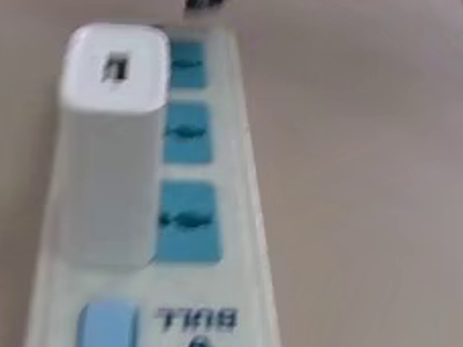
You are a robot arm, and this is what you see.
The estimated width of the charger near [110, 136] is 2 centimeters.
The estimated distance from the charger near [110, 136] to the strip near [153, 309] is 4 centimeters.
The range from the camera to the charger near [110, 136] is 17 centimeters.
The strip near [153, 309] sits 19 centimeters from the camera.
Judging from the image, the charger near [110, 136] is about 6 centimeters long.
